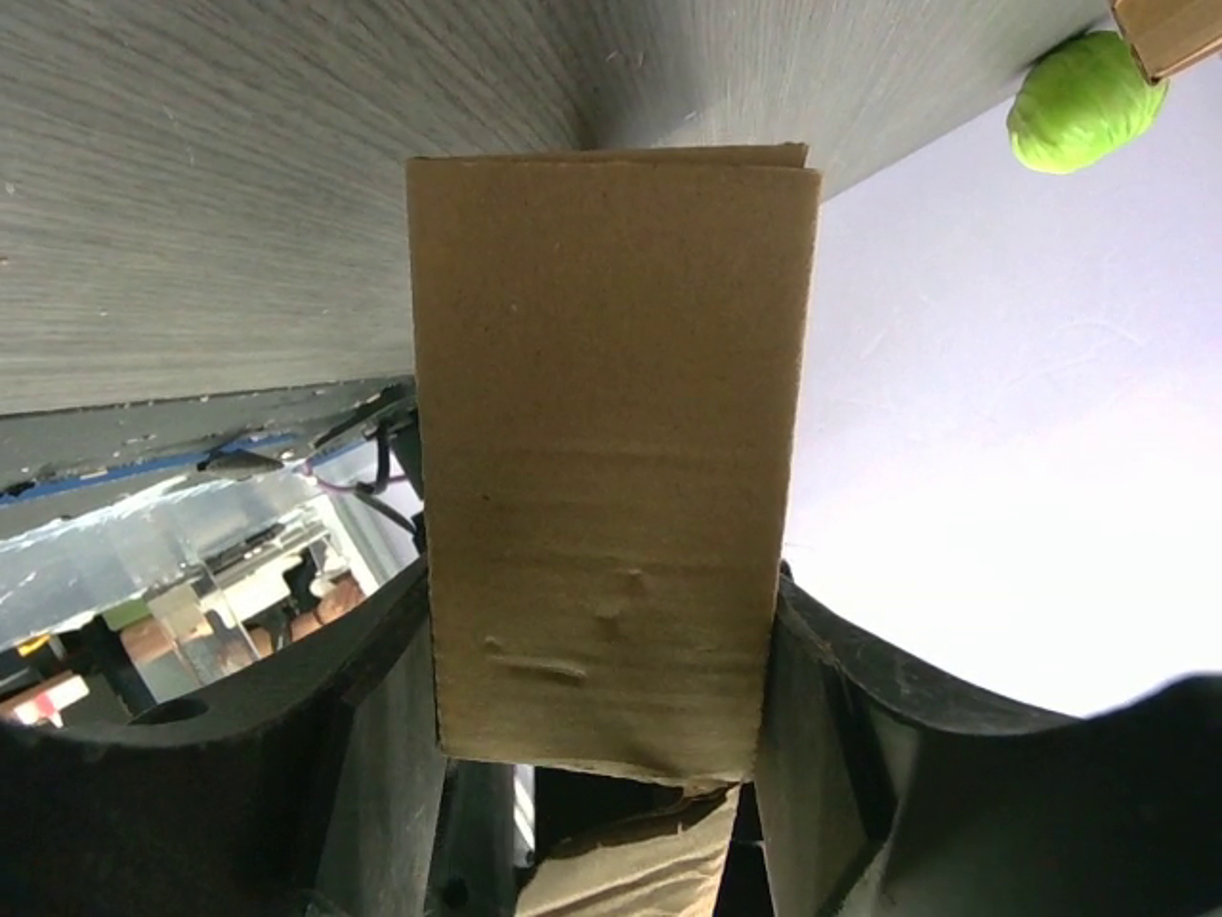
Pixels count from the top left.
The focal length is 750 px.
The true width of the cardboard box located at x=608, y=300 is 4.9 centimetres.
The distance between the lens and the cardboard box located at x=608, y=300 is 9.1 centimetres.
